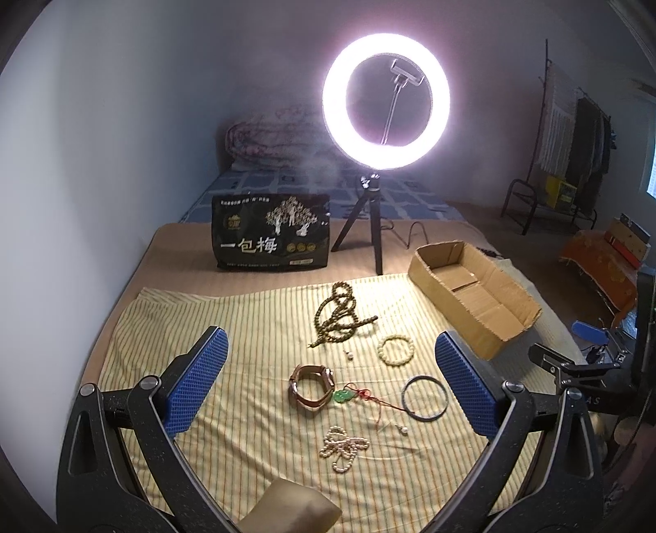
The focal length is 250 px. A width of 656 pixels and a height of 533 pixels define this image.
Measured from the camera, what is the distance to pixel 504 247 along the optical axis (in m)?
1.36

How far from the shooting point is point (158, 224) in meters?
0.59

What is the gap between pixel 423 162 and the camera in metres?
1.75

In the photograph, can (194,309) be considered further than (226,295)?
No

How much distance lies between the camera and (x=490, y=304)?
444mm

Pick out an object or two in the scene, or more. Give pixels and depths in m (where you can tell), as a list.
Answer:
- yellow striped cloth (254, 327): 0.382 m
- long brown bead string (339, 316)
- brown-strap watch (311, 386): 0.308 m
- black snack bag (269, 232): 0.479 m
- pale bead bracelet (397, 349)
- open cardboard box (471, 295): 0.464 m

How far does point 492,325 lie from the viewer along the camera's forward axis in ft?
1.28

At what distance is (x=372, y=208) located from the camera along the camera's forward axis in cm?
49.5

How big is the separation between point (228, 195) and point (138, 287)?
273mm

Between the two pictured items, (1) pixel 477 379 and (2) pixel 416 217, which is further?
(2) pixel 416 217

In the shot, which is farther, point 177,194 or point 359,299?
point 177,194

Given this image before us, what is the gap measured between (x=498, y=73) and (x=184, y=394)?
2.42m

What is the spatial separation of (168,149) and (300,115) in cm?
66.6

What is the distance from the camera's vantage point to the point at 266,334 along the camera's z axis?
14.72 inches

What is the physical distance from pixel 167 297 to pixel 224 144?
99.1 cm

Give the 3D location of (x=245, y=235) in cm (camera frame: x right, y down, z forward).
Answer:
(-16.1, -4.5, 47.0)

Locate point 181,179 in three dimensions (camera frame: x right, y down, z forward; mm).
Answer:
(-488, -262, 708)

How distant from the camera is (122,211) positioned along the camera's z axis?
16.16 inches
